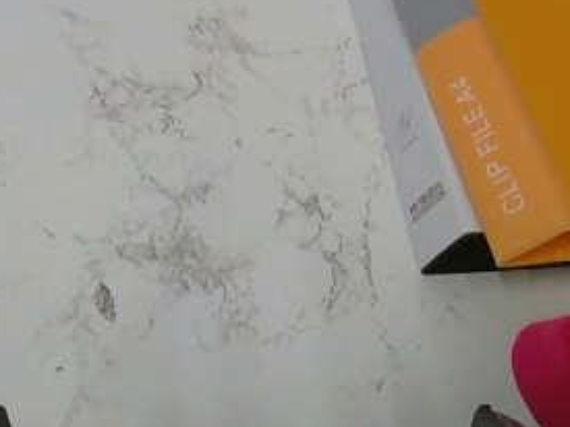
Of the surface at x=229, y=75 and the surface at x=490, y=81, the lower depth value goes to the surface at x=490, y=81.
The surface at x=127, y=152 is at a depth of 27 cm.
The distance of the surface at x=229, y=75 from the surface at x=258, y=135 is about 3 cm.
From the surface at x=490, y=81 to the surface at x=343, y=214 it is 6 cm.
The surface at x=3, y=365 lies at a distance from the surface at x=239, y=233 of about 8 cm.
